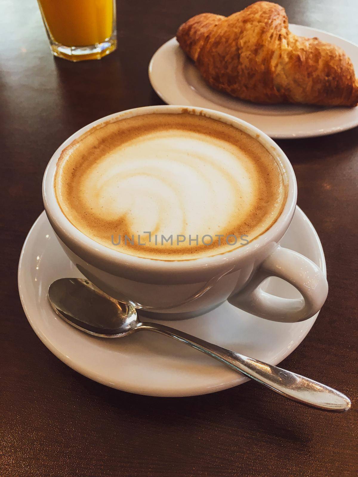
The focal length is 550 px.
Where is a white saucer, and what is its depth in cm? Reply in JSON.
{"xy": [152, 348], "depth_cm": 24.3}
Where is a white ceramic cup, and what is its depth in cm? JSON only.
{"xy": [201, 272], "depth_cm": 22.0}
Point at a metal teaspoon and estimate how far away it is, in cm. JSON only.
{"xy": [127, 323], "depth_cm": 24.9}
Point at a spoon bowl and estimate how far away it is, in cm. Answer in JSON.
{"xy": [91, 309], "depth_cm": 25.5}
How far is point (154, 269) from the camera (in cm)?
21.8
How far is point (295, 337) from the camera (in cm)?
24.3
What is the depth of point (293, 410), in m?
0.231
